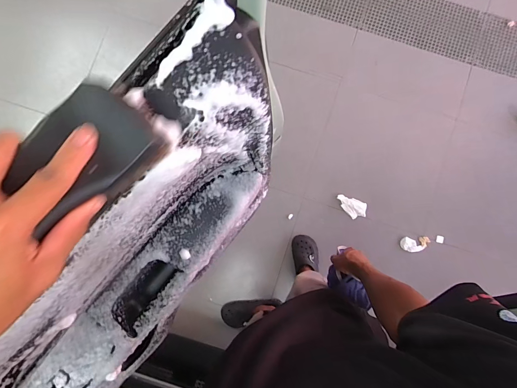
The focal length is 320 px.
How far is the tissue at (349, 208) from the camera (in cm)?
155.3
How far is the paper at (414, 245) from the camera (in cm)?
158.0
